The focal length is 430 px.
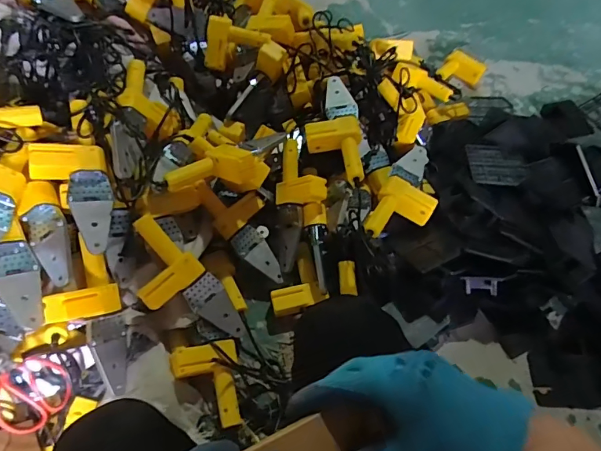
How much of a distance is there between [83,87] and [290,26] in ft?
1.625

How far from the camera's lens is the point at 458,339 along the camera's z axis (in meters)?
0.876

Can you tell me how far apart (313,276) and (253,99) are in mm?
476

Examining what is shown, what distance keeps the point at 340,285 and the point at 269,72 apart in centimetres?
54.4

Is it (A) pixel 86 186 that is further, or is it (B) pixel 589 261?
(B) pixel 589 261

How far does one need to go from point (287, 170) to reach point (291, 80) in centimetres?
25.3

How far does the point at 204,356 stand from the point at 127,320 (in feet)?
0.515

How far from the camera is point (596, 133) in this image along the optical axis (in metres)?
1.235

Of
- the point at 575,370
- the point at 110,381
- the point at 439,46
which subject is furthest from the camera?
the point at 439,46

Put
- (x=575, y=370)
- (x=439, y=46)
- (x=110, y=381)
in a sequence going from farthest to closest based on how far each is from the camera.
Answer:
(x=439, y=46) > (x=575, y=370) > (x=110, y=381)

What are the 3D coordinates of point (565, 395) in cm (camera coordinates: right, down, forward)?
(50.3, 32.1, 81.1)

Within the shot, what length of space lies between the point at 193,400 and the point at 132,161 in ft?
1.442

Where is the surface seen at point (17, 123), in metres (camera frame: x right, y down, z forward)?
(-0.478, -0.173, 0.746)

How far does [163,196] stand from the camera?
804 millimetres

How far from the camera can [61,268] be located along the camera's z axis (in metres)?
0.696

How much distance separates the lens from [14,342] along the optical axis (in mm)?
678

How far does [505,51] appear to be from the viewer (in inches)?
57.77

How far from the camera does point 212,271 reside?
0.906 meters

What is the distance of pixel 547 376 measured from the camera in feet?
2.710

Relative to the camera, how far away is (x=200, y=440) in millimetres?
746

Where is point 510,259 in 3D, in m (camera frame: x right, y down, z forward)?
(0.410, 0.067, 0.836)

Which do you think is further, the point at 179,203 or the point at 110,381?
the point at 179,203

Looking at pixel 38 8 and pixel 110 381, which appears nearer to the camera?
pixel 110 381
